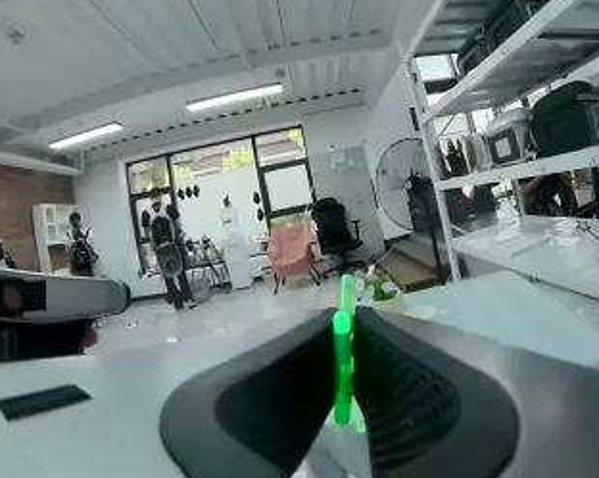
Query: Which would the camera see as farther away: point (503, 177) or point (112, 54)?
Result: point (112, 54)
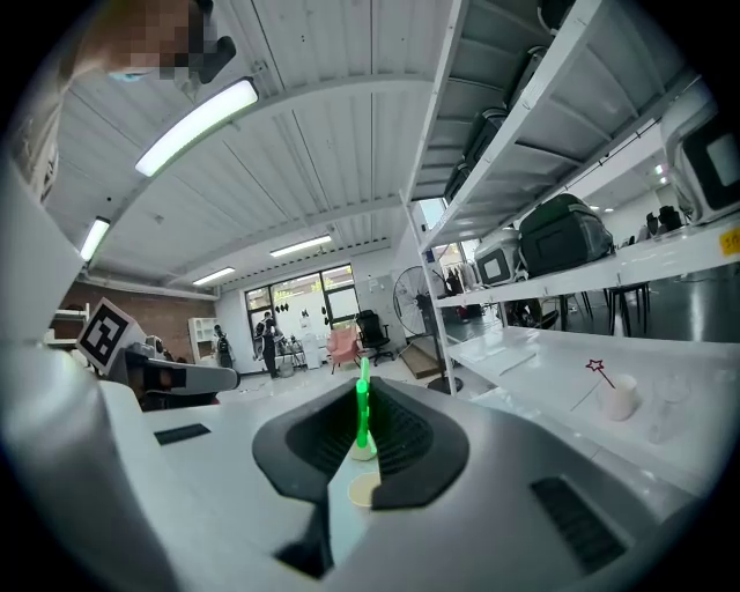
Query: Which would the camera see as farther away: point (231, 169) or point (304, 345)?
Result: point (304, 345)
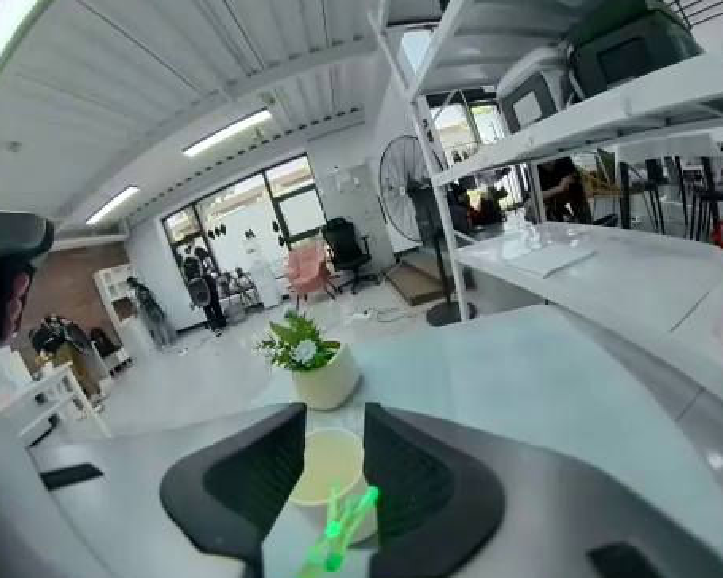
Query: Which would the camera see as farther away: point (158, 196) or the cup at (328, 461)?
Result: point (158, 196)
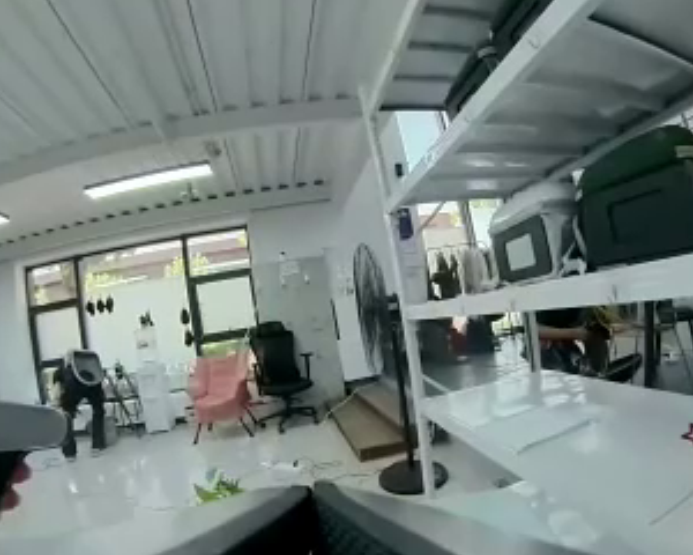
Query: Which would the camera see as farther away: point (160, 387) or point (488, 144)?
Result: point (160, 387)
